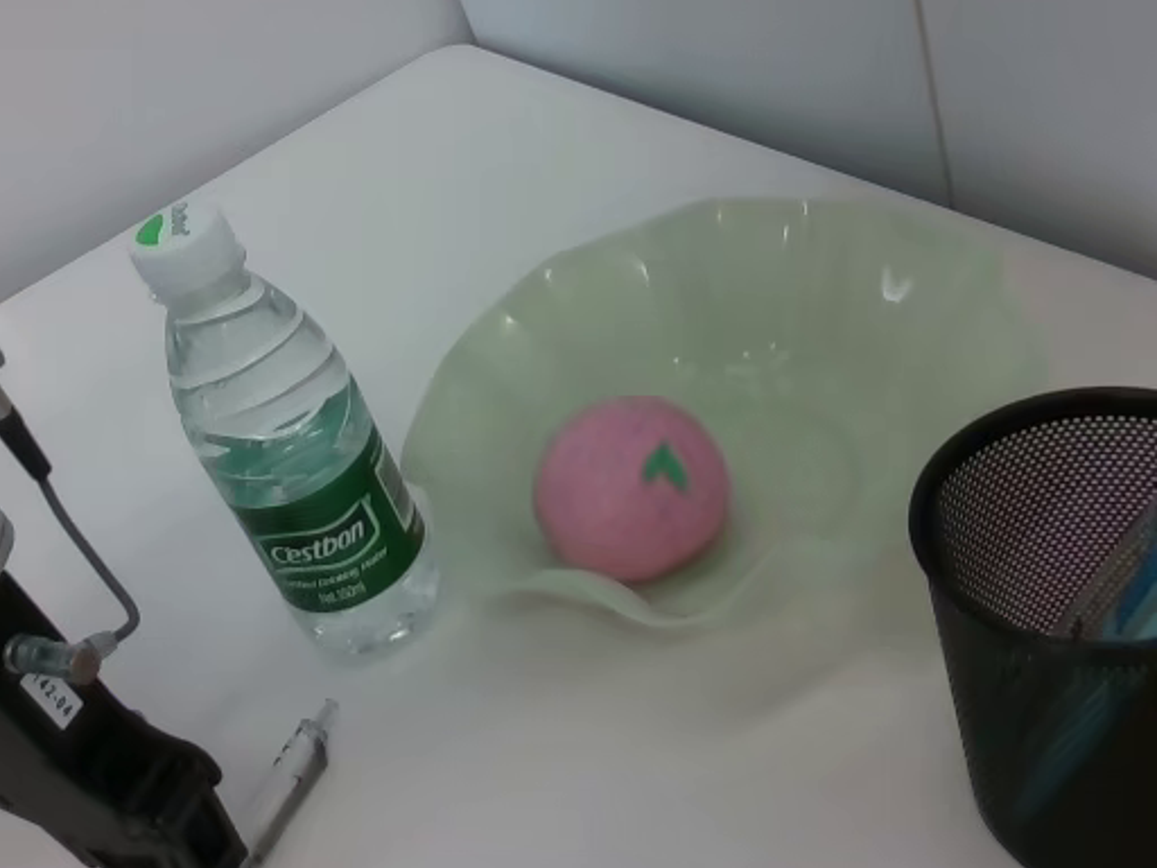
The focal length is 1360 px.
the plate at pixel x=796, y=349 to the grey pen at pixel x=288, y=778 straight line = 25.3 centimetres
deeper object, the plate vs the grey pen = the plate
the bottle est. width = 5.8 centimetres
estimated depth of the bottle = 45.0 centimetres
